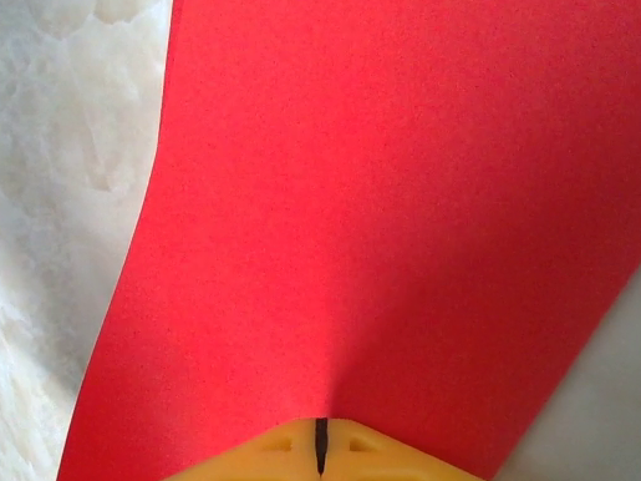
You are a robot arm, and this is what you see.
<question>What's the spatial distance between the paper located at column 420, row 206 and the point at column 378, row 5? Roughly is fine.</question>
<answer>About 30mm apart.</answer>
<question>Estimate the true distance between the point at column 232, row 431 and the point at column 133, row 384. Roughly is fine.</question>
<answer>The distance is about 38mm.</answer>
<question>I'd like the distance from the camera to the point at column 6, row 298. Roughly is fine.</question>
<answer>Its depth is about 214mm.</answer>
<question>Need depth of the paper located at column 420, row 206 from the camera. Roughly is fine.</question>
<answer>Looks like 73mm.</answer>
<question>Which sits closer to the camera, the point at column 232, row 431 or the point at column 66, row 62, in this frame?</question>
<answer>The point at column 232, row 431 sits closer.</answer>
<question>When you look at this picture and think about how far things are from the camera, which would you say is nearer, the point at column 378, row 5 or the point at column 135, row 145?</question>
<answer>The point at column 378, row 5 sits closer.</answer>
